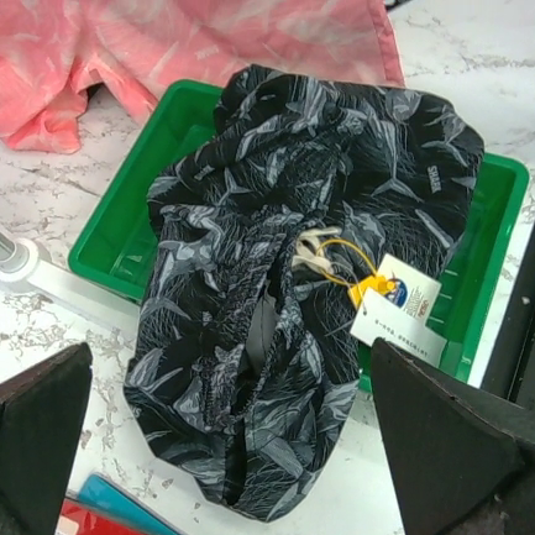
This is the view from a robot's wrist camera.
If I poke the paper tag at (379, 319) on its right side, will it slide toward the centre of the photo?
yes
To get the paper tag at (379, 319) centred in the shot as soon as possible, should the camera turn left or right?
right
